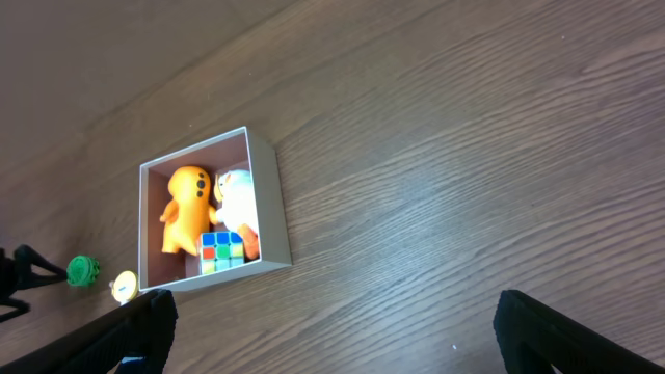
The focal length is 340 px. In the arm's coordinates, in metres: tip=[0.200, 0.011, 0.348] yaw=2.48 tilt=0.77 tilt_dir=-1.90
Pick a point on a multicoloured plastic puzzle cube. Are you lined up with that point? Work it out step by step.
Multicoloured plastic puzzle cube: at (220, 244)
Spot straight below the gripper: (416, 290)
Error right in the image ≈ -0.259 m
Error up in the image ≈ 0.058 m
Image right, in the arm's axes = (cos(yaw), sin(yaw)) = (cos(2.48), sin(2.48)) = (-0.789, 0.614)
Image up, in the arm's axes = (-sin(yaw), cos(yaw)) = (-0.614, -0.789)
Move = error right * image right + error up * image up = -0.259 * (-0.789, 0.614) + 0.058 * (-0.614, -0.789) = (0.169, -0.205) m
Target = tip + move = (0.200, 0.011) + (0.169, -0.205) = (0.369, -0.194) m
Distance to move = sqrt(0.169^2 + (-0.205)^2) = 0.266 m
Lined up (within 0.02 m)? 0.266 >= 0.02, so no
